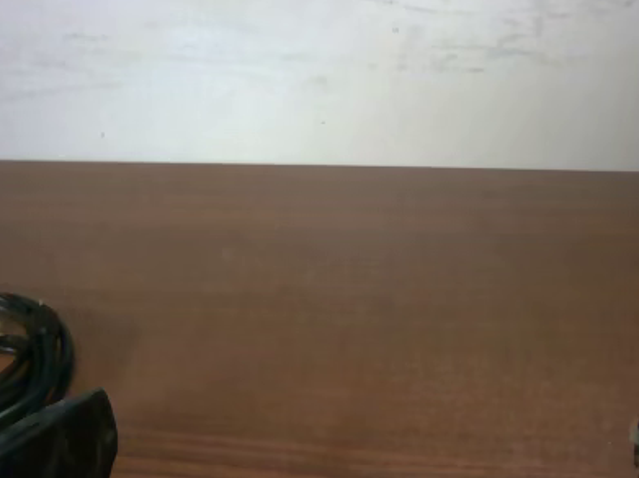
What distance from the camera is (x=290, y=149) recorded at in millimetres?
633

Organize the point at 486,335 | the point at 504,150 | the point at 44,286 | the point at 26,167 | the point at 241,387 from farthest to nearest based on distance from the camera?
the point at 26,167, the point at 504,150, the point at 44,286, the point at 486,335, the point at 241,387

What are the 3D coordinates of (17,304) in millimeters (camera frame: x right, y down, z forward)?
(-210, 46, 393)

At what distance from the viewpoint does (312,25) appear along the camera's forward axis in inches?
22.00

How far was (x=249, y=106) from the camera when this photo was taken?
61.4cm

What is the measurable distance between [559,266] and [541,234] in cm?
5.7

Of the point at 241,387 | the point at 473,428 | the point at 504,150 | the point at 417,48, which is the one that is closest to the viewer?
the point at 473,428

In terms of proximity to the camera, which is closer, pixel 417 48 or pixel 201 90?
pixel 417 48

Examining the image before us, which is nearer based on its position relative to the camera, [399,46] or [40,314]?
[40,314]

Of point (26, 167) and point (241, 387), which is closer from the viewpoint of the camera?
point (241, 387)

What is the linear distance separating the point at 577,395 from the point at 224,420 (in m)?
0.21

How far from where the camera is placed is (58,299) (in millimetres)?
431

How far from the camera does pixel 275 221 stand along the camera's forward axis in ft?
1.72

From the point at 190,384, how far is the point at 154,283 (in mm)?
126

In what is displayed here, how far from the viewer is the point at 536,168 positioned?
0.60 meters

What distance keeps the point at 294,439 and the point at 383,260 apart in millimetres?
193

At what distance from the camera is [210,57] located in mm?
592

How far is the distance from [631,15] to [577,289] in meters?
0.31

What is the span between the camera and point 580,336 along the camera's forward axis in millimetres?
353

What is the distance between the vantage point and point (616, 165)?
584 mm

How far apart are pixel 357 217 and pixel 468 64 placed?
0.689ft

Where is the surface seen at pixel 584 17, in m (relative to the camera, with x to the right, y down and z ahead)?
(0.271, -0.228, 0.513)

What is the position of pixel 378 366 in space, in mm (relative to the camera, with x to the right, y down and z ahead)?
(39, 83, 344)
